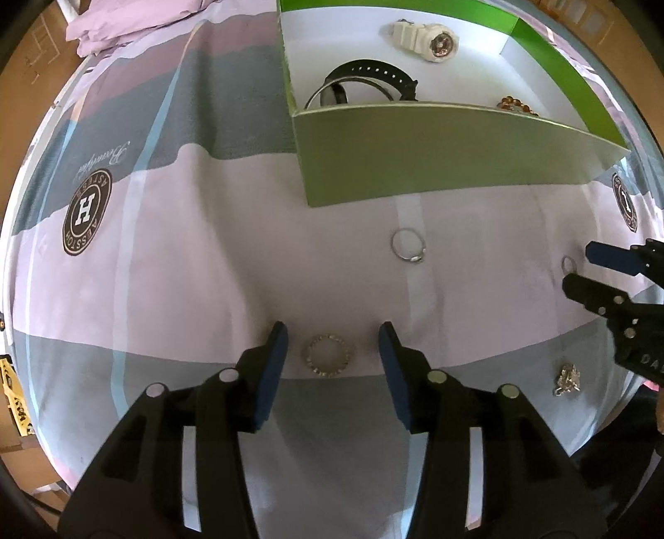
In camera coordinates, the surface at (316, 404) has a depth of 0.11 metres.
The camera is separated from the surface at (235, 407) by 0.07 metres.
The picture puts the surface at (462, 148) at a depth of 0.10 metres.
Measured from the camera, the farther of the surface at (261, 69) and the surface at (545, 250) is the surface at (261, 69).
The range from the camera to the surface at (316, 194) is 0.12 metres.
